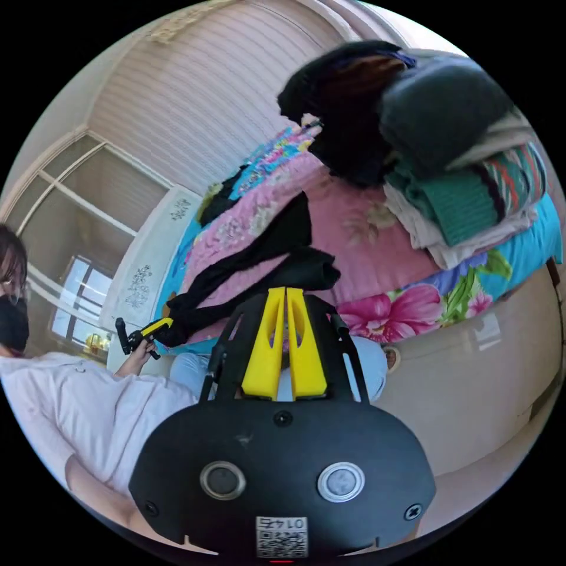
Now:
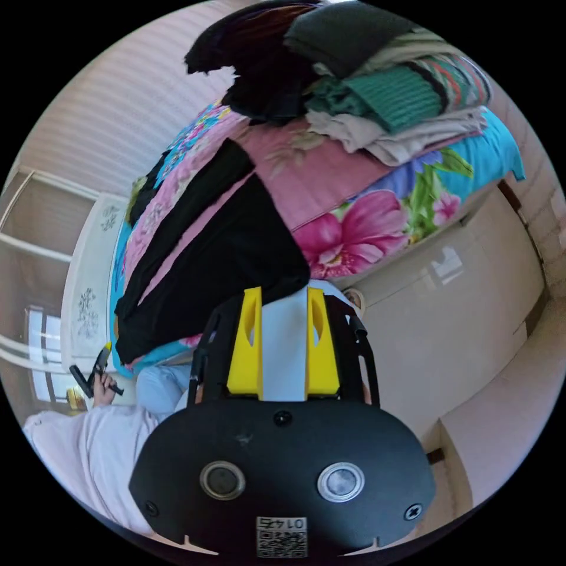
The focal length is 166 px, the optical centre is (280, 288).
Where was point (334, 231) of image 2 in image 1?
[385, 308]
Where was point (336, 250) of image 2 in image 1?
[382, 322]
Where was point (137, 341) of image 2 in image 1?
[187, 331]
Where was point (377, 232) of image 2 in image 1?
[416, 317]
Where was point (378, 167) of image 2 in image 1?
[432, 265]
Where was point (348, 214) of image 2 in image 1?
[398, 298]
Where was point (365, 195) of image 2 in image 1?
[415, 286]
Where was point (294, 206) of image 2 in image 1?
[360, 281]
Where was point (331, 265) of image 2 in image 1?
[374, 332]
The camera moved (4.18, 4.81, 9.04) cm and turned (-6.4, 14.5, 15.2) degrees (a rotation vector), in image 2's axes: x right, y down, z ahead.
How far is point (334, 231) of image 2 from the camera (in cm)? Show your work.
In image 1: (385, 308)
Lens distortion: too large to triangulate
Estimated depth ≈ 23.4 cm
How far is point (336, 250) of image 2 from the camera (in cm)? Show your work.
In image 1: (382, 322)
Lens distortion: too large to triangulate
Estimated depth ≈ 25.9 cm
